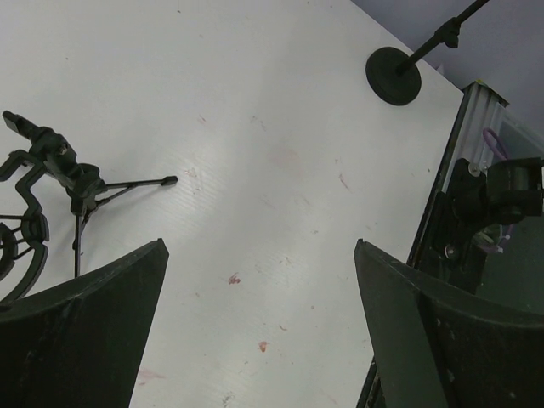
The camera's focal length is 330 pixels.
Am I, at my fingertips, closer than 10 centimeters to the small tripod stand near column 49, row 152?
no
